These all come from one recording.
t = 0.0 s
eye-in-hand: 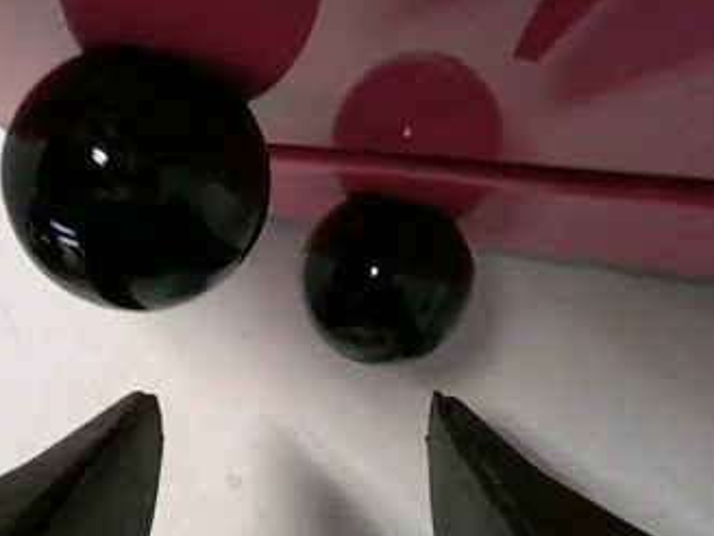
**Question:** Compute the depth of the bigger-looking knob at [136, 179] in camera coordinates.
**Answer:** I'd estimate 9.0 cm.

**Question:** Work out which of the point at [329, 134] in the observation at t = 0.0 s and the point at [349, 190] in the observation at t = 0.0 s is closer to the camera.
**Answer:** Looks like the point at [329, 134] in the observation at t = 0.0 s.

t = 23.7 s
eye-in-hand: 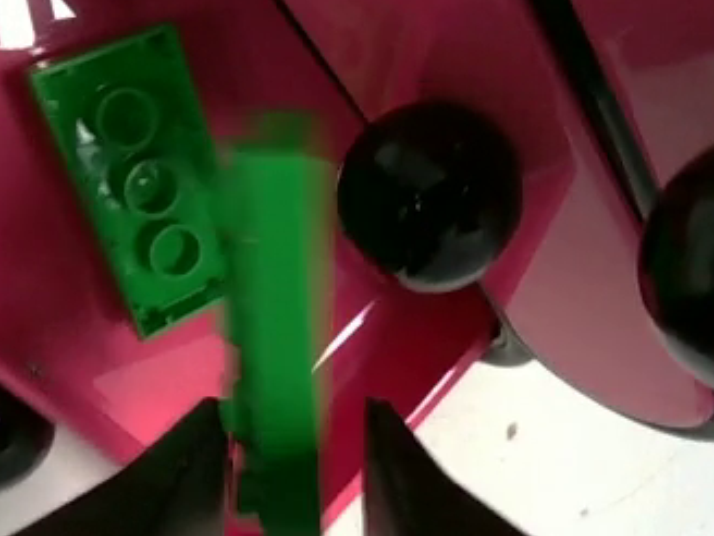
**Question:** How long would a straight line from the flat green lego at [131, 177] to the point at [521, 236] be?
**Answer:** My estimate is 8.3 cm.

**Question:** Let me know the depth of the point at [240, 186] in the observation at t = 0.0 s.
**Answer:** Depth: 9.8 cm.

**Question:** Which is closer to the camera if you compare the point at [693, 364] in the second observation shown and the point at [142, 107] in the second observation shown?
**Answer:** The point at [693, 364] in the second observation shown is nearer the lens.

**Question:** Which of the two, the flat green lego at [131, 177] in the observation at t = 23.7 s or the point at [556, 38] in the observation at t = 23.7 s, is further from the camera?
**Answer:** Looks like the flat green lego at [131, 177] in the observation at t = 23.7 s.

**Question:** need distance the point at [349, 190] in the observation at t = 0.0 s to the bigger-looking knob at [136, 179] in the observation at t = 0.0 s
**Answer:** 5.9 cm

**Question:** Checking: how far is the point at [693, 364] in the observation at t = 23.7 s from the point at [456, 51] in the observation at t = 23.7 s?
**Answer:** Approximately 5.5 cm.

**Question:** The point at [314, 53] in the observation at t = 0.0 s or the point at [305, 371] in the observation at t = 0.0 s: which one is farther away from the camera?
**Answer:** The point at [305, 371] in the observation at t = 0.0 s is farther.

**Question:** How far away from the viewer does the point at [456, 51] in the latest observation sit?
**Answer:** 12.5 cm from the camera.

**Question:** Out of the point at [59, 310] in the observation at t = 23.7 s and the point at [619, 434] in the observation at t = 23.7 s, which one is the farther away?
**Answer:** the point at [619, 434] in the observation at t = 23.7 s

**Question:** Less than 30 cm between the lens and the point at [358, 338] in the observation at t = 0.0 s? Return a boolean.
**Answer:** true

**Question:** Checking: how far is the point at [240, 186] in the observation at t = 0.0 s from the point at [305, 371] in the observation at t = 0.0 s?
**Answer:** About 10.3 cm apart.

